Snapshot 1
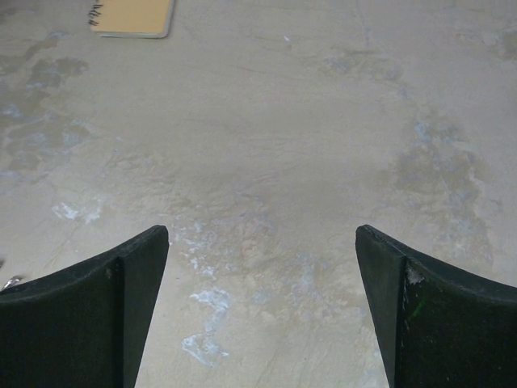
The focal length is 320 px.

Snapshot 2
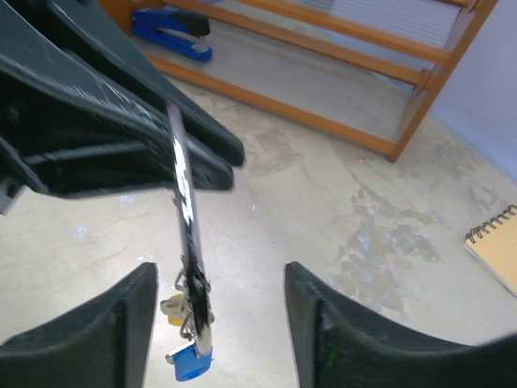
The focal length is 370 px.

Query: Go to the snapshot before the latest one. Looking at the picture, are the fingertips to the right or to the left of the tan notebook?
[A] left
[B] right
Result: B
